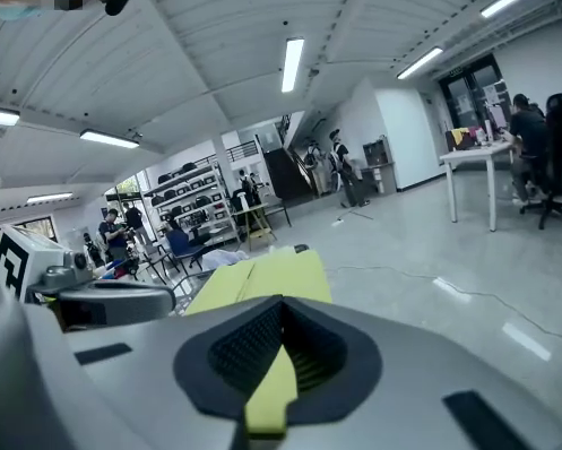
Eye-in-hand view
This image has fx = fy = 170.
The distance from the camera to point (360, 137) is 3.86 meters.
The distance from the camera to point (300, 269) is 0.54 meters.
The distance from the camera to point (301, 95) is 3.34 meters.
The distance from the camera to point (416, 249) is 1.35 meters.
The distance from the camera to point (314, 258) is 0.58 meters.
The distance from the camera to point (247, 68) is 2.01 meters.
Point (423, 87) has a depth from the camera of 2.66 meters.
